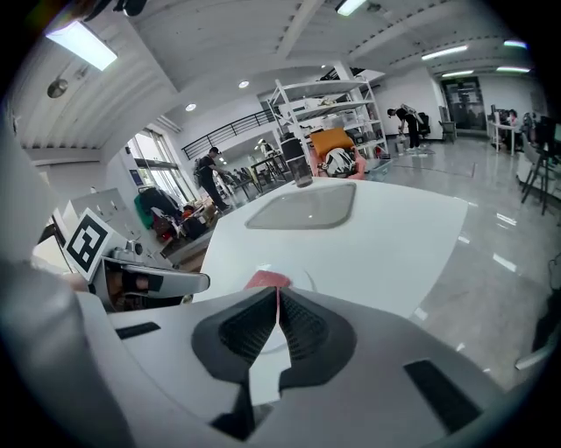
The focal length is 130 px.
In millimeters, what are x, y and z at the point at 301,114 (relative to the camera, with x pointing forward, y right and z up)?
(1581, 311, 1560)

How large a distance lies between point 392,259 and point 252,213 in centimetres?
52.5

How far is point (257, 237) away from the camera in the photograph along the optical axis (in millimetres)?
372

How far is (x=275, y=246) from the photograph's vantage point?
300 mm

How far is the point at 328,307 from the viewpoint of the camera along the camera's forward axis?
0.227ft

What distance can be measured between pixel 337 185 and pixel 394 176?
2391 millimetres

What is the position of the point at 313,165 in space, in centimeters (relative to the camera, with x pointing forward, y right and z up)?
(173.6, 47.3, 79.2)

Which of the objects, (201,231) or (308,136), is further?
(201,231)

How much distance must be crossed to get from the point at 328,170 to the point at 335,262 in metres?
1.595

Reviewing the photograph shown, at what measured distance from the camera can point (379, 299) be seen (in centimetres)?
11.9

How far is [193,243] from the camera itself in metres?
2.251

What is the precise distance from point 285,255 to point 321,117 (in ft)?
9.459

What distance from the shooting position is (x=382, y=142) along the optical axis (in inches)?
81.35

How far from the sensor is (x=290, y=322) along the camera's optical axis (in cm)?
8.5

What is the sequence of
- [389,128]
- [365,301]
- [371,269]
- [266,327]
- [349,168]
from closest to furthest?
1. [266,327]
2. [365,301]
3. [371,269]
4. [349,168]
5. [389,128]

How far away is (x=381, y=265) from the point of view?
153 millimetres

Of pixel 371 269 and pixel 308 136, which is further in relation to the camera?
pixel 308 136

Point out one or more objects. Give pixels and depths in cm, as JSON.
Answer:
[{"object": "meat", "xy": [266, 278], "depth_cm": 19.8}]
